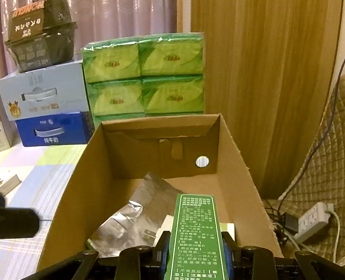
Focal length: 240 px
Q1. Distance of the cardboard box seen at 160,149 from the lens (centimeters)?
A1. 44.4 cm

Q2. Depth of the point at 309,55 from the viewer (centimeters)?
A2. 69.5 cm

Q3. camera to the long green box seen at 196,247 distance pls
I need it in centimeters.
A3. 10.9 cm

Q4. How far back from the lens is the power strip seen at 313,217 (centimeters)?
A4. 61.2 cm

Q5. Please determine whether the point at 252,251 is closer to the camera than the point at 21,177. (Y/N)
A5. Y

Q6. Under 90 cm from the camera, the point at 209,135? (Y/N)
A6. Y

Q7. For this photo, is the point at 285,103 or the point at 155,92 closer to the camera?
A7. The point at 155,92

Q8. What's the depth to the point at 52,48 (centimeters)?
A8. 51.7 cm

